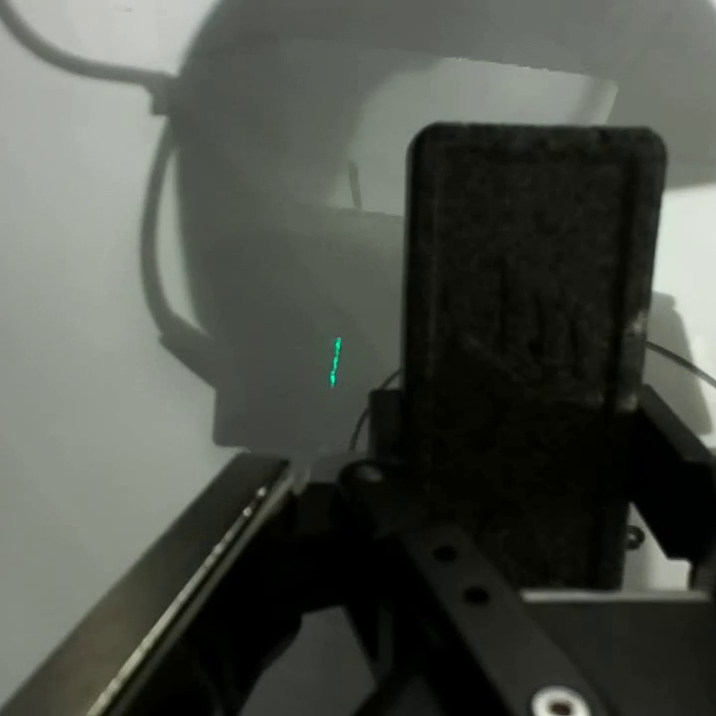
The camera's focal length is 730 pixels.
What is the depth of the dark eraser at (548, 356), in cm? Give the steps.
True size ≈ 5.2 cm
Endpoints: (402, 352), (644, 359)
Size in the image = √((644 - 402)² + (359 - 352)²) = 242 px
Depth = focal length · true size / size in the image = 730 · 5.2 / 242 = 15.7 cm
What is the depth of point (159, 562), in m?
0.099
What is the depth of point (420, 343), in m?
0.159
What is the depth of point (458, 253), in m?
0.157
